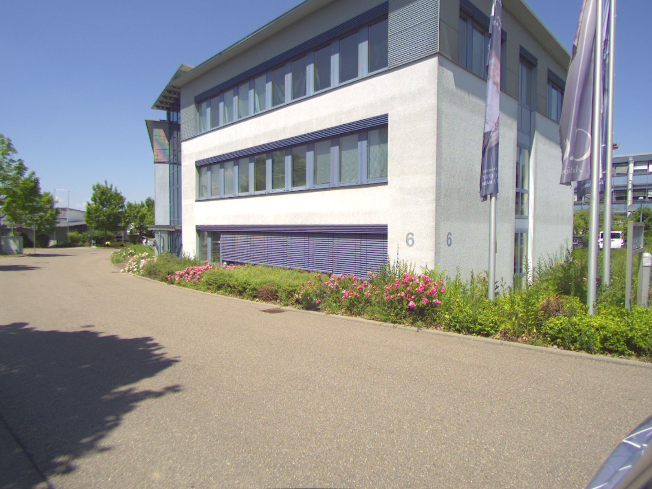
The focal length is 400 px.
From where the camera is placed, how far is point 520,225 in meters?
15.9

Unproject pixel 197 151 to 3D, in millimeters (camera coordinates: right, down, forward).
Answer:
(-6635, -4583, 20532)

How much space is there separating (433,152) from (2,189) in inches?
1499

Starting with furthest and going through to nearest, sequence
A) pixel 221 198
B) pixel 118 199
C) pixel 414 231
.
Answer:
pixel 118 199
pixel 221 198
pixel 414 231

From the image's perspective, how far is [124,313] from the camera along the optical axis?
27.4 ft

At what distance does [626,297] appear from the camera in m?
6.92

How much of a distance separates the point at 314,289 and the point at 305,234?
612 centimetres

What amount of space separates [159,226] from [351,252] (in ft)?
53.4

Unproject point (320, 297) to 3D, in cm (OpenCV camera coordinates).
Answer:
(-13, 119, 943)

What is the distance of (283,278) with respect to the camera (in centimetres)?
1050

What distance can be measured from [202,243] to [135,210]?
6324cm

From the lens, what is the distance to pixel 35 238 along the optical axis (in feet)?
176

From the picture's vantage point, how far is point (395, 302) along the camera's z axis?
7489mm

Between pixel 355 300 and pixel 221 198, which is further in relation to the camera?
pixel 221 198

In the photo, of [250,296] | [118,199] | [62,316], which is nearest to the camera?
[62,316]

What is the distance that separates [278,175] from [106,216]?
170 ft

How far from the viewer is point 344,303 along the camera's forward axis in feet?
28.4

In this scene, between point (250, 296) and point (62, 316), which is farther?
point (250, 296)

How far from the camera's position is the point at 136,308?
358 inches

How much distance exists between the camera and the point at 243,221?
17.7 m

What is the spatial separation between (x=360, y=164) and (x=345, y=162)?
0.76 meters

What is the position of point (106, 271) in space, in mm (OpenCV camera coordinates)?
(-10867, 1287, 19677)

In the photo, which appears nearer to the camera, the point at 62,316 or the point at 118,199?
the point at 62,316
